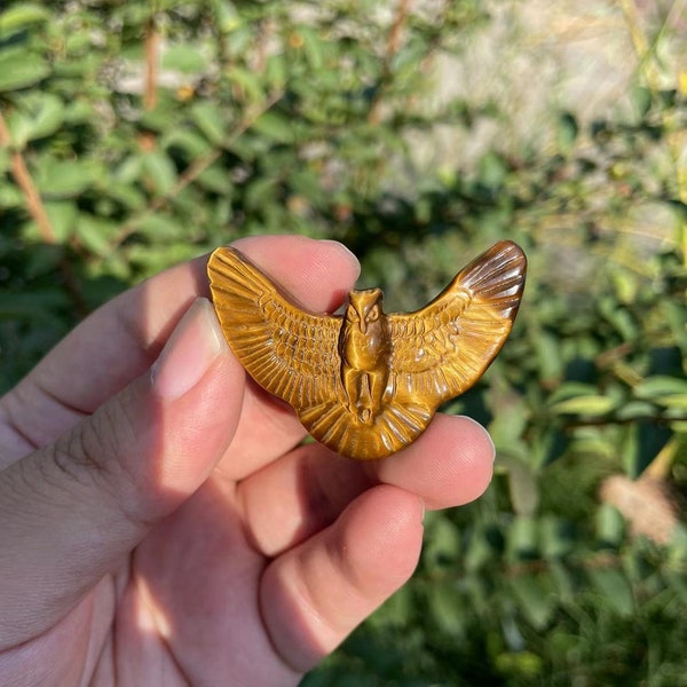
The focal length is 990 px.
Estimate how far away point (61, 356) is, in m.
0.41
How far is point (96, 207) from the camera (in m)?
0.49
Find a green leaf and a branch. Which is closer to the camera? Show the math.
Green leaf: at (585, 405), depth ≈ 38.6 cm
Branch: at (192, 172), depth ≈ 48.3 cm
Compare the depths: 38.6 < 48.3
Closer to the camera: green leaf
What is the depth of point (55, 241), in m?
0.43
